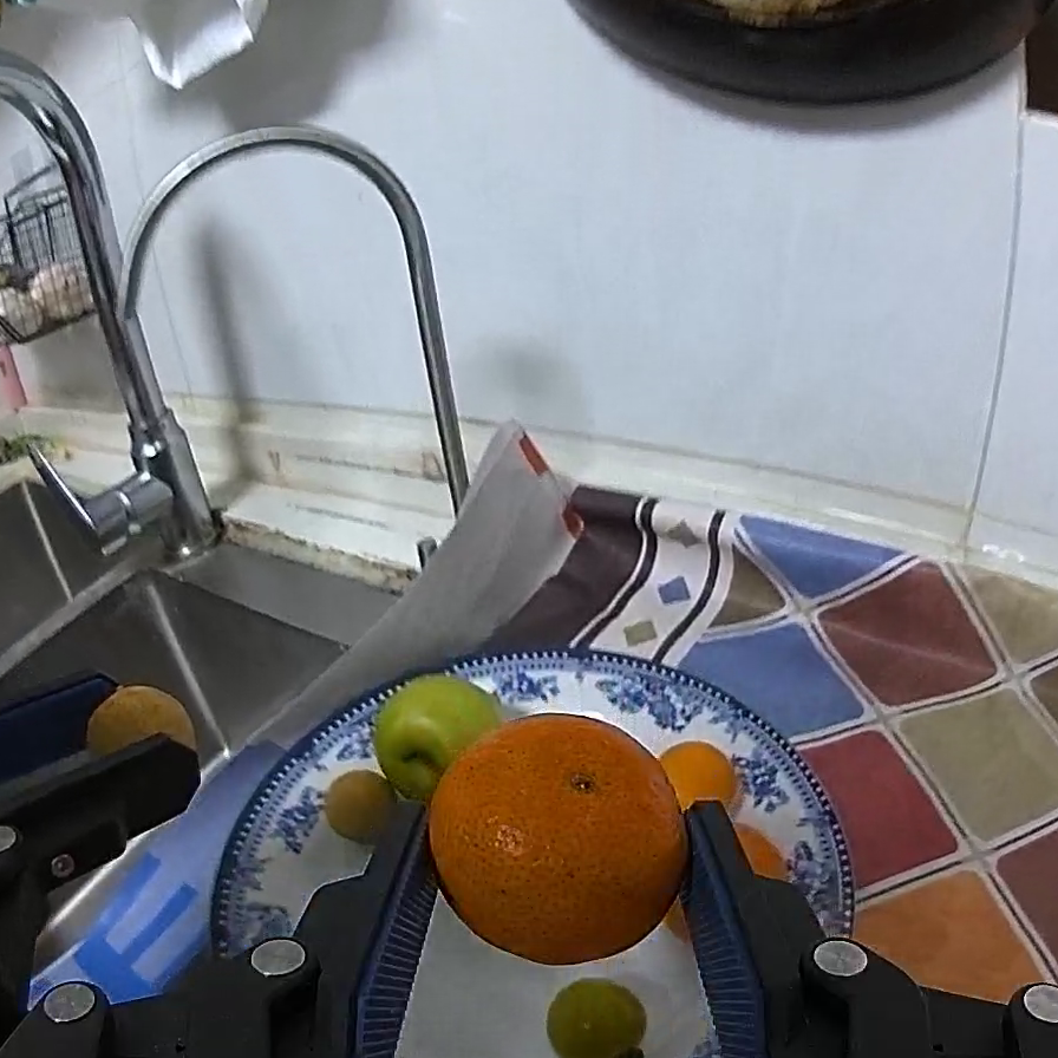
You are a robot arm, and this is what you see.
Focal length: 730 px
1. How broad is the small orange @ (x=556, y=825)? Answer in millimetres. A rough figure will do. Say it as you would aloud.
Thirty-nine millimetres.
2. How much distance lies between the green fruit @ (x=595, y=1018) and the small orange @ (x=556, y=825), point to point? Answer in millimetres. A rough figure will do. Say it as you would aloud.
One hundred nine millimetres.
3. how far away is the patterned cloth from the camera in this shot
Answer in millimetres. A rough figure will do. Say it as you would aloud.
Two hundred sixty-five millimetres.
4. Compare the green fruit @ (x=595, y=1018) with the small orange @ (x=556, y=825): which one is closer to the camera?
The small orange.
